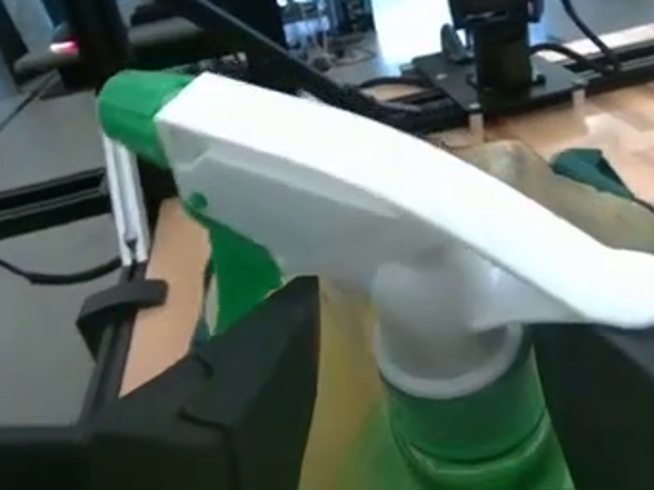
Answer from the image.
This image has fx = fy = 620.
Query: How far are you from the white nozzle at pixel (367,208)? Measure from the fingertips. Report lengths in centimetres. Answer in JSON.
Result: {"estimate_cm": 3}
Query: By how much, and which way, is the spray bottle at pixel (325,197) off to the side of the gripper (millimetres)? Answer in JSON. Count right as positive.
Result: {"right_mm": -17}
